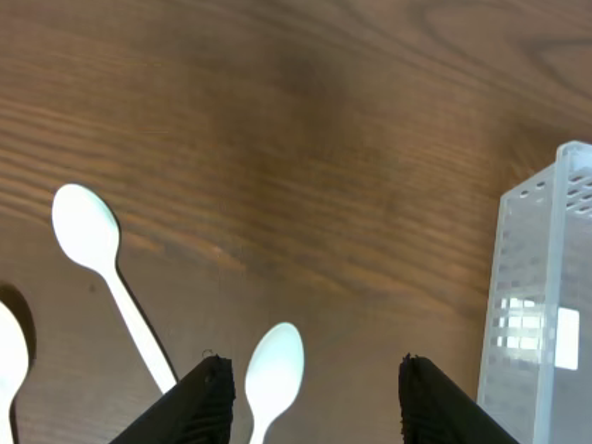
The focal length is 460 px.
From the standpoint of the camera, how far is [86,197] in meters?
0.320

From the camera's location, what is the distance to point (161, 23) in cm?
35.7

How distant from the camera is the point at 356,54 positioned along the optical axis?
1.238 feet

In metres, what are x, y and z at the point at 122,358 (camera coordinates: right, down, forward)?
(-0.113, 0.089, 0.304)

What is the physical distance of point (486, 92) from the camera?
39.0cm

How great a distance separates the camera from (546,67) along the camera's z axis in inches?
15.94

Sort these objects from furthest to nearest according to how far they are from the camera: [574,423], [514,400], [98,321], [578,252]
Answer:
[578,252] → [574,423] → [98,321] → [514,400]

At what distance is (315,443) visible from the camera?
31.1 centimetres

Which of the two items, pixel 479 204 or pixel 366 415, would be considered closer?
pixel 366 415

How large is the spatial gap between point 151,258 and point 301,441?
0.529ft

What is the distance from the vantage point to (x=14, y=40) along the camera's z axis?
0.337 m

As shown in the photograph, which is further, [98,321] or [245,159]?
[245,159]

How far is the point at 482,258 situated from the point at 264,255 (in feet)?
0.562

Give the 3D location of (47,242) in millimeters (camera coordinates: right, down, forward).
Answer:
(-166, 14, 312)

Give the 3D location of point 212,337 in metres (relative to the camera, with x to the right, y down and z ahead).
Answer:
(-0.056, 0.078, 0.315)

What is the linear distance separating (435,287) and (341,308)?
76mm

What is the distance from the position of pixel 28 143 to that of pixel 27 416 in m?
0.180

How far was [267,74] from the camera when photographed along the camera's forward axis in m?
0.362

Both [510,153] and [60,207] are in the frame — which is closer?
[60,207]

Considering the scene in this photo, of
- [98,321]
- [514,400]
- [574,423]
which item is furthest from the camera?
[574,423]

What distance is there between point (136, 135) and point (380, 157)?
0.607 ft

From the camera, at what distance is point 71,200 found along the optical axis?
31.8cm

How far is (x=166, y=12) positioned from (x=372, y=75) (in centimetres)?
17.1
